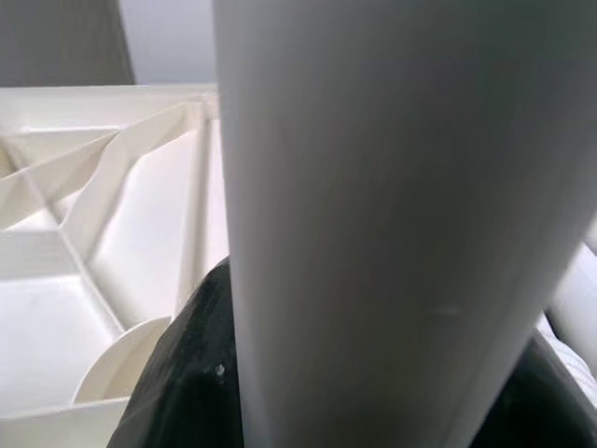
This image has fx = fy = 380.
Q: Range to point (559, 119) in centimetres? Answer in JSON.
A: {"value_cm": 4.5}
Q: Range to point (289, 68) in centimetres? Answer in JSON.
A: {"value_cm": 4.8}
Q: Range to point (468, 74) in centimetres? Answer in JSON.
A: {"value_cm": 3.9}
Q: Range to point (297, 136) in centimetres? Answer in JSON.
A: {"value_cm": 4.3}
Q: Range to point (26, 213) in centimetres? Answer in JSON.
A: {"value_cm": 26.4}
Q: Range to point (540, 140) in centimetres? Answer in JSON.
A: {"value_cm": 4.5}
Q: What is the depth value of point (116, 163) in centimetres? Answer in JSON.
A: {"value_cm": 32.6}
